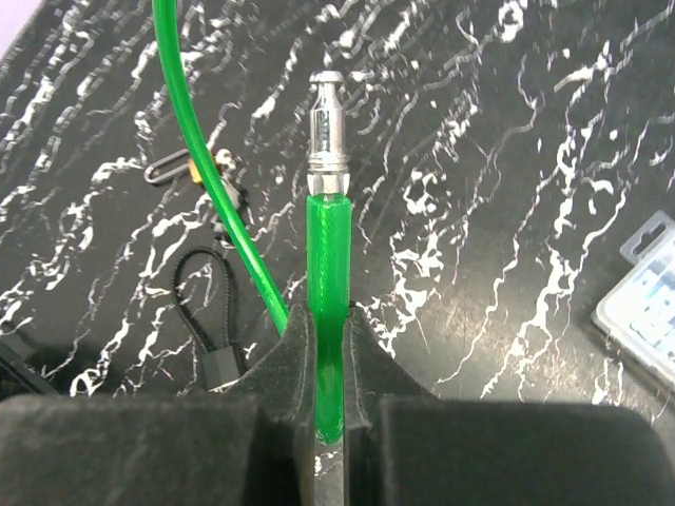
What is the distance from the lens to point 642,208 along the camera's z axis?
363mm

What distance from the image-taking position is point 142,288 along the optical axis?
448 mm

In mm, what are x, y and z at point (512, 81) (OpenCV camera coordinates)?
(160, -157, 418)

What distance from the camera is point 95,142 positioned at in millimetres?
513

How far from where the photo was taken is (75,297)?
46.3cm

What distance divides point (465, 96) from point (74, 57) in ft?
1.546

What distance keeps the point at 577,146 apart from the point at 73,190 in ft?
1.671

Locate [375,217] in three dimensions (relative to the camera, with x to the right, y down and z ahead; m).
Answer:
(0.035, -0.032, 0.412)

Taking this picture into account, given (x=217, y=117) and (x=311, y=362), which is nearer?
(x=311, y=362)

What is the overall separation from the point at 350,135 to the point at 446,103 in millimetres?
94

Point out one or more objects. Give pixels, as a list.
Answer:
- springy green cable [328, 253]

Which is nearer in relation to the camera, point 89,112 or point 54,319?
point 54,319

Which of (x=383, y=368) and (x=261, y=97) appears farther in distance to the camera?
(x=261, y=97)

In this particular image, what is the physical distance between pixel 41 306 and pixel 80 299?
48 millimetres

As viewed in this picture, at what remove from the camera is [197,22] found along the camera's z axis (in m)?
0.526

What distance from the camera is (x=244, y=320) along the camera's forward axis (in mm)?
414

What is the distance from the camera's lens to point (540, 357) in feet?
1.149

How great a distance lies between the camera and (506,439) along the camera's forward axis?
0.032m
